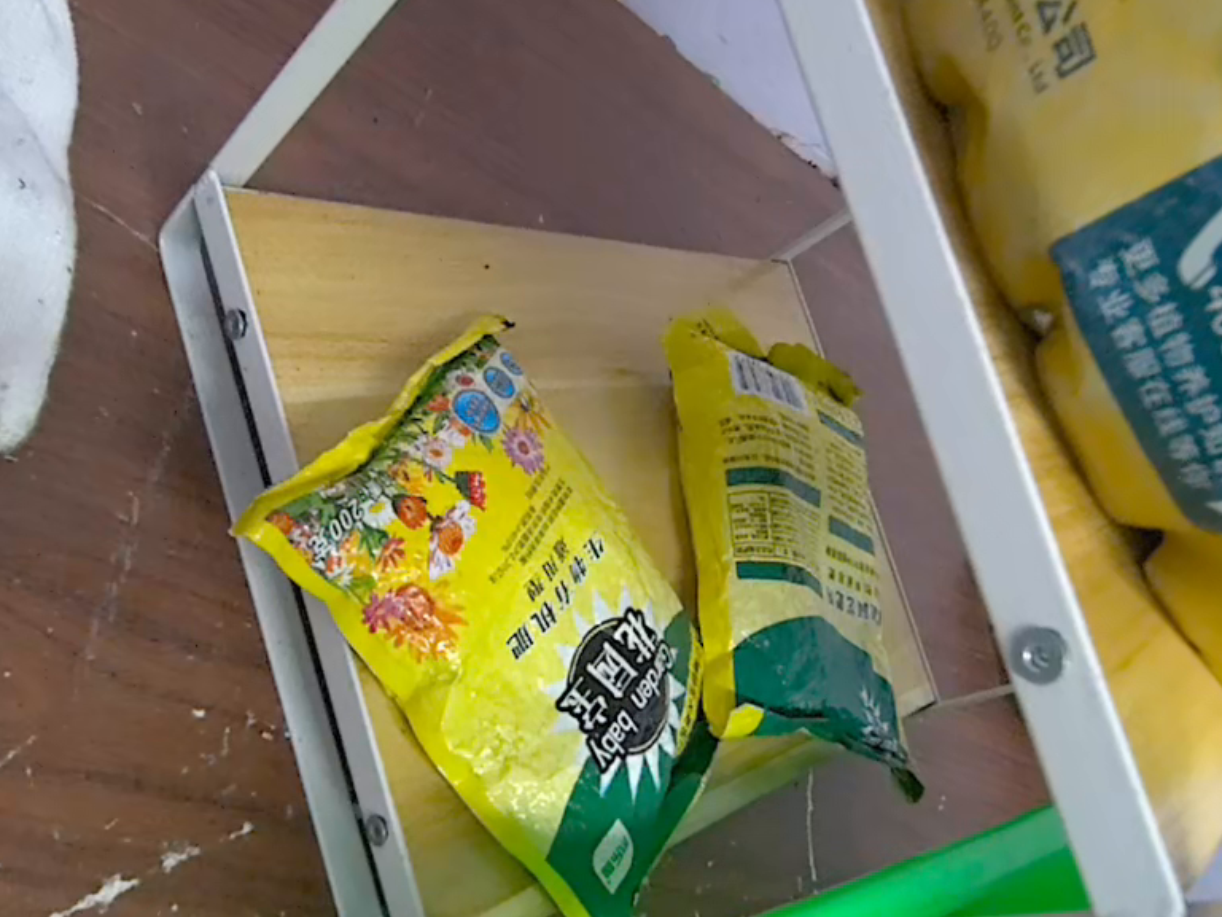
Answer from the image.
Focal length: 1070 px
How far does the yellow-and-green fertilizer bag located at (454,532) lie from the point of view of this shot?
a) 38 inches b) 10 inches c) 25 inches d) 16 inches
b) 10 inches
